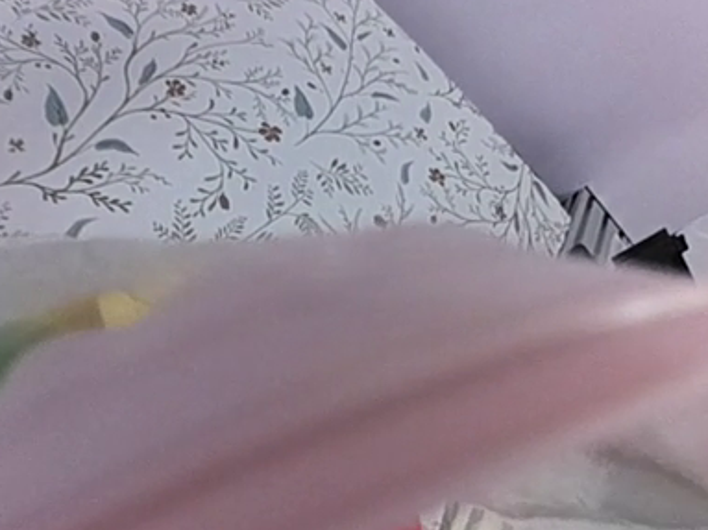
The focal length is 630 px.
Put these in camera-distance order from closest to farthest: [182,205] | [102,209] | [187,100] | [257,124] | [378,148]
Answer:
[102,209] → [182,205] → [187,100] → [257,124] → [378,148]

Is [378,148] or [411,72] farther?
[411,72]

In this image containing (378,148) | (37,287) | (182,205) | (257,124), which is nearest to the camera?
(37,287)

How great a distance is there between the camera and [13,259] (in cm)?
29.4

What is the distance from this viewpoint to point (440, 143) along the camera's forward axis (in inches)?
22.40

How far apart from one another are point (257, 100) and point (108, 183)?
0.484 ft

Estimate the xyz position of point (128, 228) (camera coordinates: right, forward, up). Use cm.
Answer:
(-12.8, 34.4, 2.2)

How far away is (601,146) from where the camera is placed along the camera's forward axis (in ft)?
2.23

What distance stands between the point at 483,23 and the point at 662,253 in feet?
1.10

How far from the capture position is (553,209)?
0.64 m

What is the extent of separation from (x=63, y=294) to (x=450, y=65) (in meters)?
0.52

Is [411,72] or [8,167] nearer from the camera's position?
[8,167]

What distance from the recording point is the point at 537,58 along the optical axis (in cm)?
64.0

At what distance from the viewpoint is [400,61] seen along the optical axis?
597 millimetres

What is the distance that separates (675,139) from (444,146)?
0.28m

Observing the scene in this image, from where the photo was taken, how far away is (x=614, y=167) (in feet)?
2.26

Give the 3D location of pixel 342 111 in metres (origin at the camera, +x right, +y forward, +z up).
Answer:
(-0.010, 0.505, 0.125)

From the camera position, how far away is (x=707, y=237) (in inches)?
16.22

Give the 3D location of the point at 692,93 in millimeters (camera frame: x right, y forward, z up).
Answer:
(358, 591, 189)

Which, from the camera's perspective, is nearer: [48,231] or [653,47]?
[48,231]

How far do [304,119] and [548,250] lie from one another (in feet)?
0.90

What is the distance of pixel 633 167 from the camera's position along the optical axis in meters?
0.68

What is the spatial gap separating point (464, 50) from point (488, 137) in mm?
116
